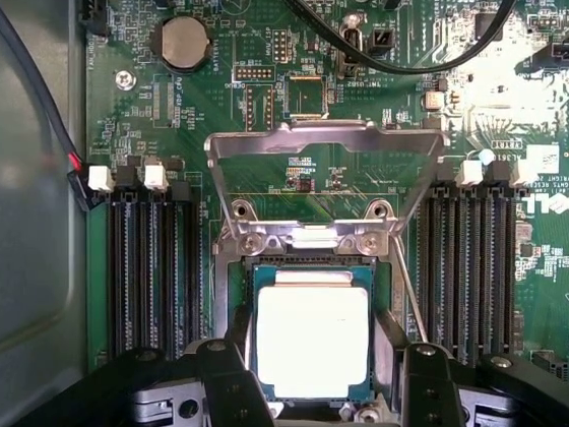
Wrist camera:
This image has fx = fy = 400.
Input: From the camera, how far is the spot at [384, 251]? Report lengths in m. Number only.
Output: 0.159
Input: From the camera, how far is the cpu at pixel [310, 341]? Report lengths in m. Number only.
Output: 0.146
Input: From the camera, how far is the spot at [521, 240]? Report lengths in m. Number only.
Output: 0.165
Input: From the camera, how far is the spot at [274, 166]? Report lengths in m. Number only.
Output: 0.164
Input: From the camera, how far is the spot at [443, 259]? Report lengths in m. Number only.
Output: 0.162
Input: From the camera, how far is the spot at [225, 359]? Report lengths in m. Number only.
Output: 0.101
